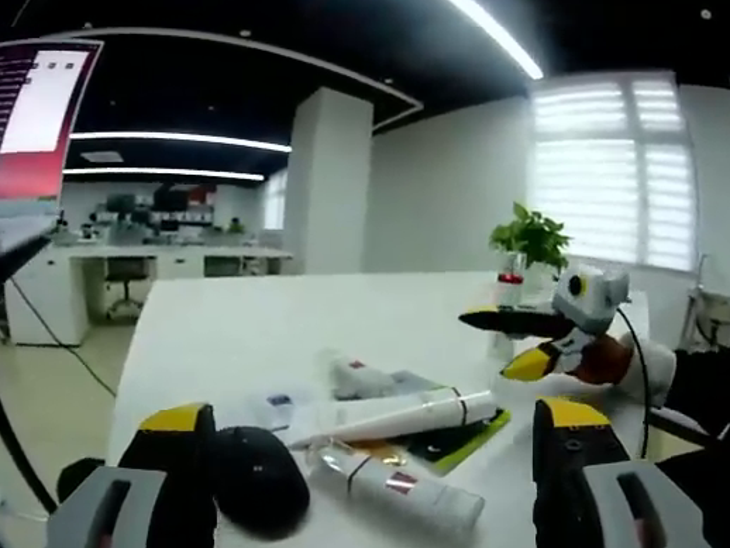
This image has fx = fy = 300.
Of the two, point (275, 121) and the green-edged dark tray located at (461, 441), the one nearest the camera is the green-edged dark tray located at (461, 441).
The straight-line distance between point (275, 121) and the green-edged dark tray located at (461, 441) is 4.4 meters.
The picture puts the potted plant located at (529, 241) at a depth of 1.0 meters.
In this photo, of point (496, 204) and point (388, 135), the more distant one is point (388, 135).
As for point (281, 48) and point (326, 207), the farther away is point (326, 207).
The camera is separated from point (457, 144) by 3.0 meters.
